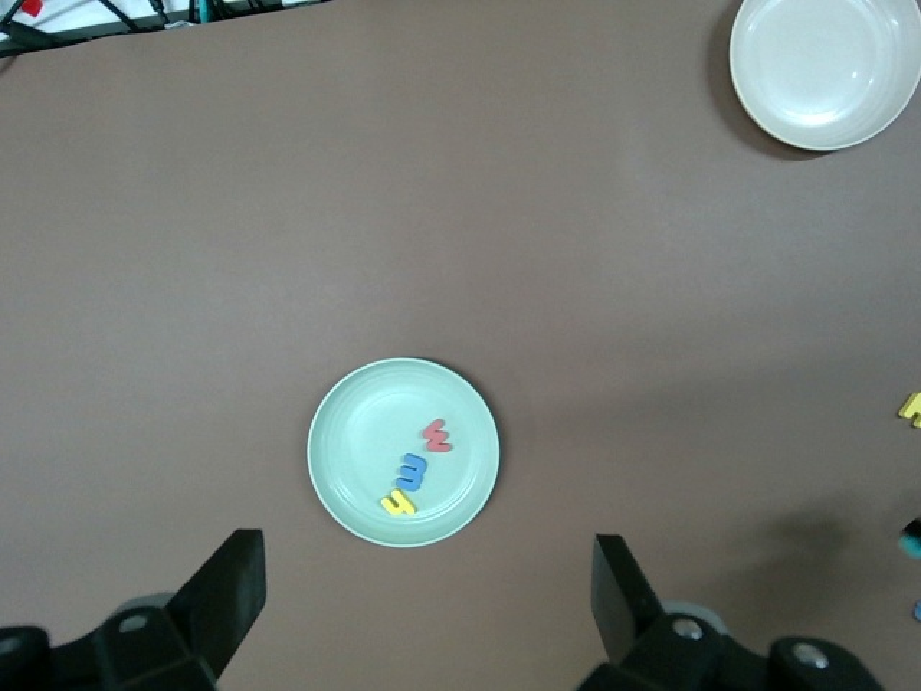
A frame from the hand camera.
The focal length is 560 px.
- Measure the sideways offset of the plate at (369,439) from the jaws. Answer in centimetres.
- Left by 9.3 cm
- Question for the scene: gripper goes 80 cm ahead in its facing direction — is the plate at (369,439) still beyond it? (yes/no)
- No
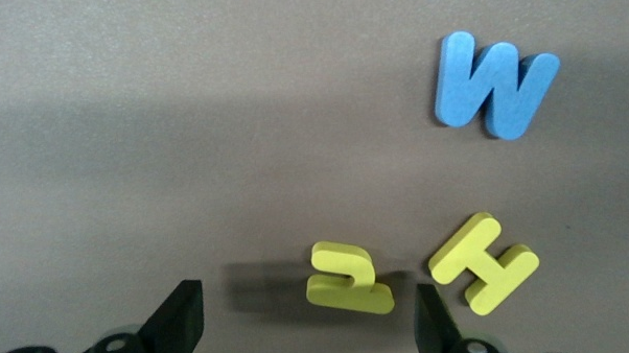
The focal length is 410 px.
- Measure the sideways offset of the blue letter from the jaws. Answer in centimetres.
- Right by 7.1 cm
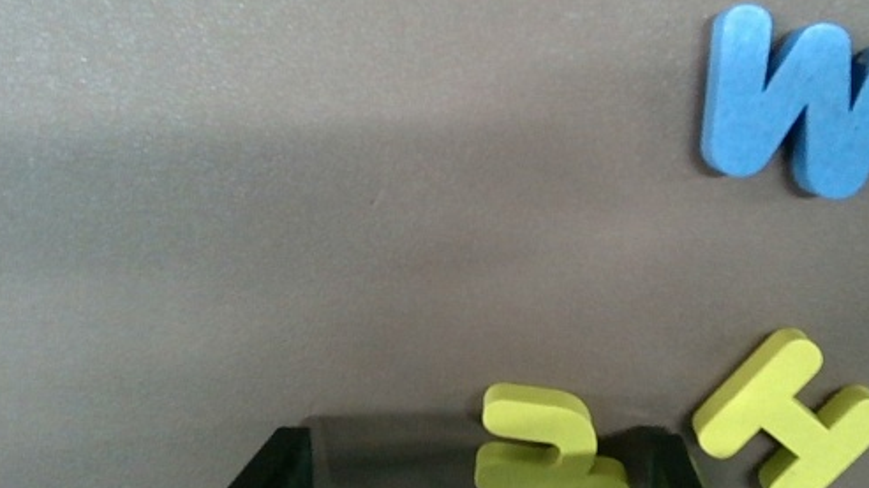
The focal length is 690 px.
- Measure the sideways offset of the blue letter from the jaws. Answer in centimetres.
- Right by 7.1 cm
